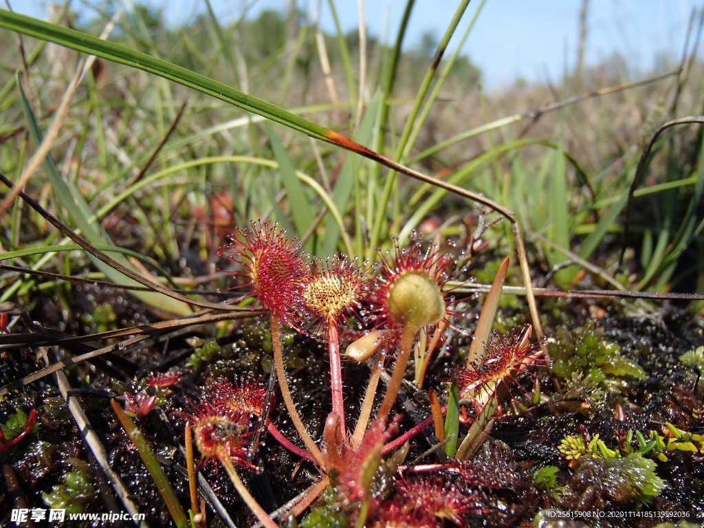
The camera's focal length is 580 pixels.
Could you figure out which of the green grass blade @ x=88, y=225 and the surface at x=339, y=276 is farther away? The green grass blade @ x=88, y=225
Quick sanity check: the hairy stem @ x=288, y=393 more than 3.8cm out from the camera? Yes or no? Yes
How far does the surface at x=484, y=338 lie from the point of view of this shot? 8.0cm
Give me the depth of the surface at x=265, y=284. 7.5cm
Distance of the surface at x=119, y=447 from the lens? 7.7cm
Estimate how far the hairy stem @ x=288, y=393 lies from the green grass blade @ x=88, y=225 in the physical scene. 5.2cm
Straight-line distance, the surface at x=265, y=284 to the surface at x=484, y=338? 3.1cm
